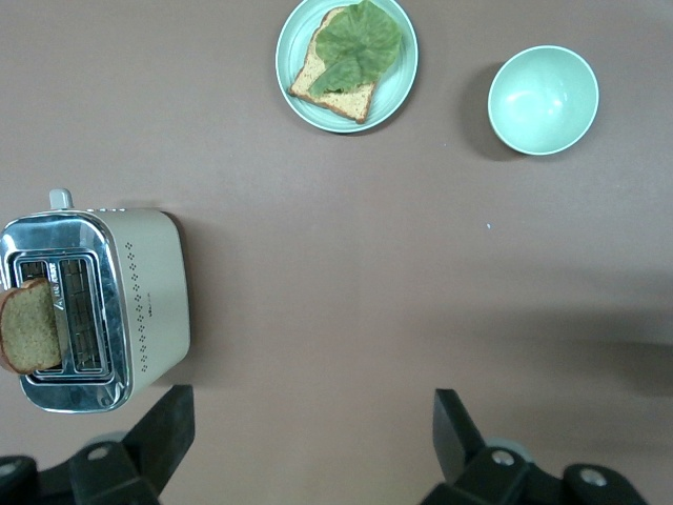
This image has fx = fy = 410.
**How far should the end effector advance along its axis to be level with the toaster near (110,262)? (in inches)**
12.5 inches

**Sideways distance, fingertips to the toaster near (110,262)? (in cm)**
26.1 centimeters to the left

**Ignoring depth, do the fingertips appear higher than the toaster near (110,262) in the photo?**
no

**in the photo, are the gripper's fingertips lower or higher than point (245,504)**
higher

